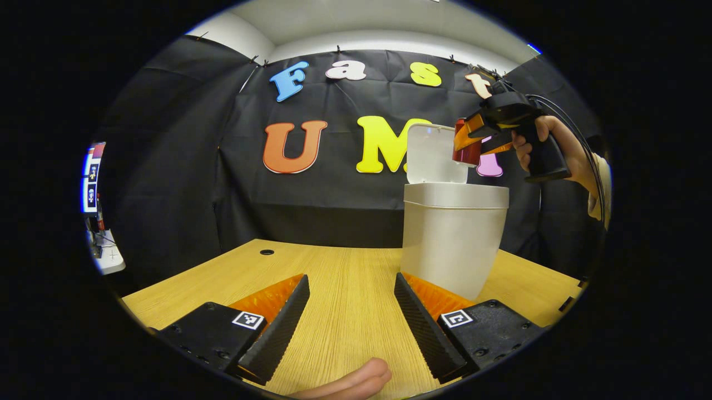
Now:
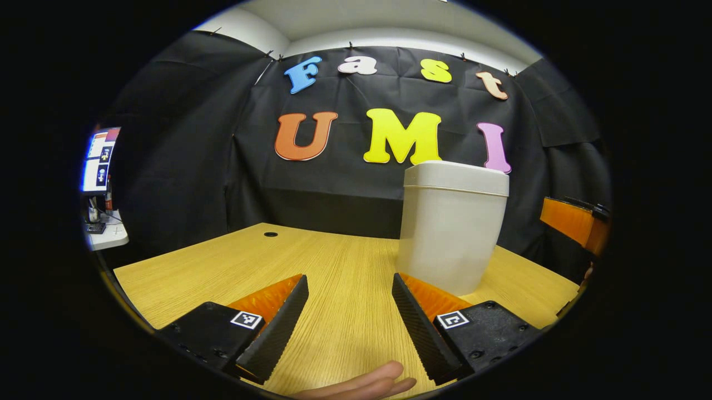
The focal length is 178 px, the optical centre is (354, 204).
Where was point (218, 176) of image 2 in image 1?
[206, 192]
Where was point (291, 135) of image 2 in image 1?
[280, 146]
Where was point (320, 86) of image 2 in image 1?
[307, 93]
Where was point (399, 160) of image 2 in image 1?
[392, 169]
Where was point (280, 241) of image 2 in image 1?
[277, 259]
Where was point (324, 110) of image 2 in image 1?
[313, 119]
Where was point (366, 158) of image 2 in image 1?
[359, 168]
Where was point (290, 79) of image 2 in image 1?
[276, 86]
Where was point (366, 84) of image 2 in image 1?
[356, 90]
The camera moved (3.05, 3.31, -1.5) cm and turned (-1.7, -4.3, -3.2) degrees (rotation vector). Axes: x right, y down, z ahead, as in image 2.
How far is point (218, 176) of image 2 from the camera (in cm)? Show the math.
Same point in image 1: (206, 192)
Lens distortion: too large to triangulate
Estimated depth ≈ 65.8 cm
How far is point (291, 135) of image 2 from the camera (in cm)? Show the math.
Same point in image 1: (280, 146)
Lens distortion: too large to triangulate
Estimated depth ≈ 69.5 cm
